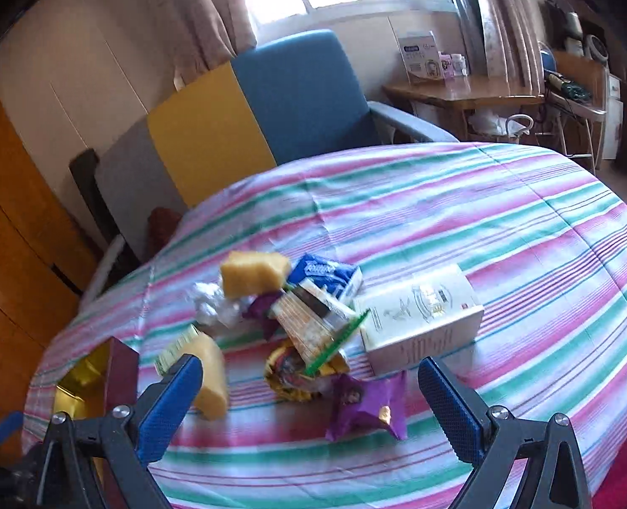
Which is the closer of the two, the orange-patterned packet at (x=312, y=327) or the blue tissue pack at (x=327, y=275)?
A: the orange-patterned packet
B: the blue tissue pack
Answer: A
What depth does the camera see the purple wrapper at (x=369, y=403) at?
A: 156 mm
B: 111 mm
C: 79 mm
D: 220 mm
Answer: A
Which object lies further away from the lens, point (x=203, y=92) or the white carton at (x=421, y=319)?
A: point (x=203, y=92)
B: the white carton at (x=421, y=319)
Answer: A
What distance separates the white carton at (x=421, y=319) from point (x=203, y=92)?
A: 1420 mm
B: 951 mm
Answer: B
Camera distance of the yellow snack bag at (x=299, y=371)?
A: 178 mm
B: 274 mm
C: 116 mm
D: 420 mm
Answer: A
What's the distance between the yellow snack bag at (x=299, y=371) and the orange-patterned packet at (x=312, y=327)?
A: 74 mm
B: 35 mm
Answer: B
